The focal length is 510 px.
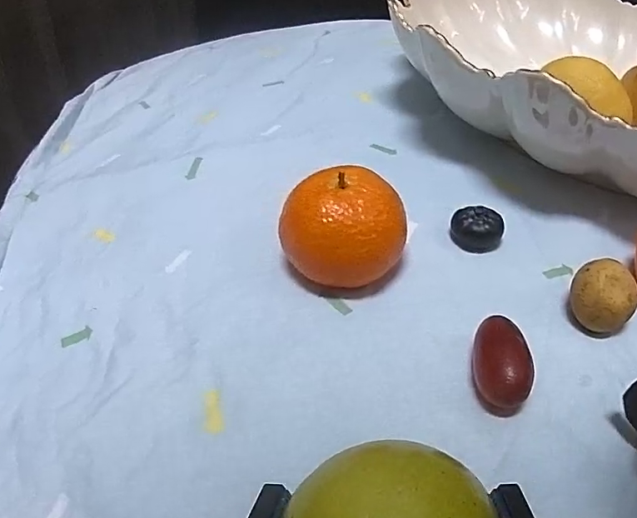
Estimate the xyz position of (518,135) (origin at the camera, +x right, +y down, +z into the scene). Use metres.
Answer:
(0.084, -0.057, 0.209)

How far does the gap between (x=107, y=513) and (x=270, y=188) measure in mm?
159

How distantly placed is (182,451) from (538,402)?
112mm

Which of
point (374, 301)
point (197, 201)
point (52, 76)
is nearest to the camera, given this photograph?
point (374, 301)

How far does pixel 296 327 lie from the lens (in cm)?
17.7

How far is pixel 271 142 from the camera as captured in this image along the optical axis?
0.275 metres

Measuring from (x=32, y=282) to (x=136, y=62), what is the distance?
20.88 inches

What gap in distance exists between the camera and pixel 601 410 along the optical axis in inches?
5.50

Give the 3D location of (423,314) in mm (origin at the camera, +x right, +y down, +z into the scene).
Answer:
(37, 19, 177)

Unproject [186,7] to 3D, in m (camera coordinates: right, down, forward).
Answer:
(-0.196, -0.368, 0.660)

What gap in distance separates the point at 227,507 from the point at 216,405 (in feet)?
0.115

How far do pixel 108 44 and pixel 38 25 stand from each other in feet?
0.402

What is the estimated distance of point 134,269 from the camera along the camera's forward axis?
209 mm

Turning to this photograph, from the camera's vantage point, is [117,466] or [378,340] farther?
[378,340]

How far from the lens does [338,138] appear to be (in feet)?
0.900

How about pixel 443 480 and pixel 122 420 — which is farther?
pixel 122 420

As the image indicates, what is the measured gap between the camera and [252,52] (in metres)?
0.394

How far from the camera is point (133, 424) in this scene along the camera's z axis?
5.98 inches

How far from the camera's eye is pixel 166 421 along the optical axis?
152mm

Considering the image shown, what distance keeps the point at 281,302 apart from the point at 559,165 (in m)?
0.135

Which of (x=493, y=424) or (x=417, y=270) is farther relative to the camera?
(x=417, y=270)

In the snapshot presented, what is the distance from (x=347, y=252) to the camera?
173mm

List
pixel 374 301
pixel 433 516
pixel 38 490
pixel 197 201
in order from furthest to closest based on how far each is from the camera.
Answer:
1. pixel 197 201
2. pixel 374 301
3. pixel 38 490
4. pixel 433 516
